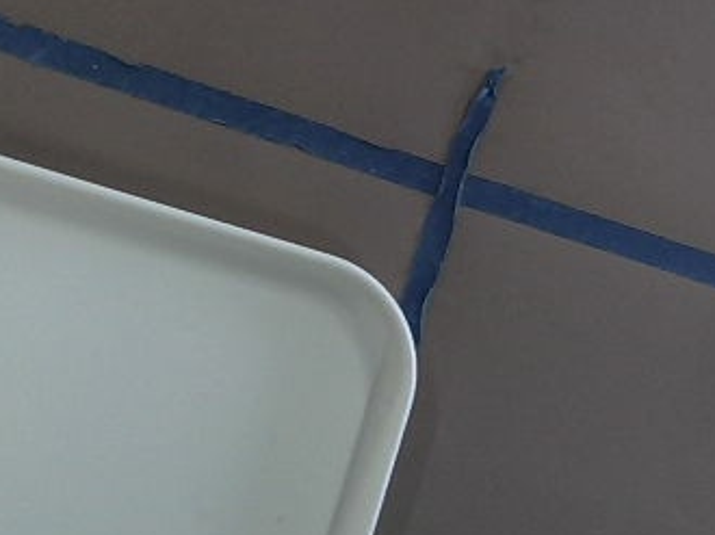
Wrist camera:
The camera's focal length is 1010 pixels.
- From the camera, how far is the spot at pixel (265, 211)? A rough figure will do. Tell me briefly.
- The depth is 30 cm.
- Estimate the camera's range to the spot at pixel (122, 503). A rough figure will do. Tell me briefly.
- Roughly 29 cm.
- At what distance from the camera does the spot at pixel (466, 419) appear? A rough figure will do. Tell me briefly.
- Looks like 31 cm.
